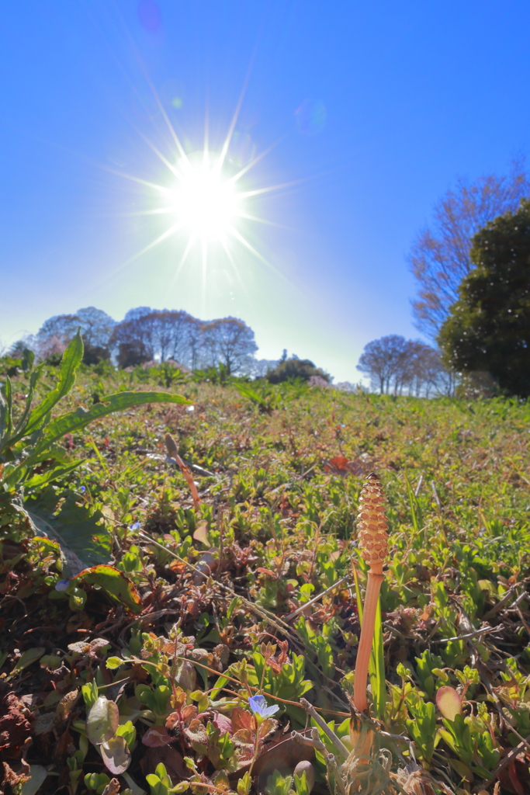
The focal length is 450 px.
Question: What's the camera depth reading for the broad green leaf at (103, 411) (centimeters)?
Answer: 25.7 centimetres

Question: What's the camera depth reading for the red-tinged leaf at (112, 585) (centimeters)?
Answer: 21.5 centimetres

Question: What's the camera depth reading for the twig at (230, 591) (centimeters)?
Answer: 21.6 centimetres

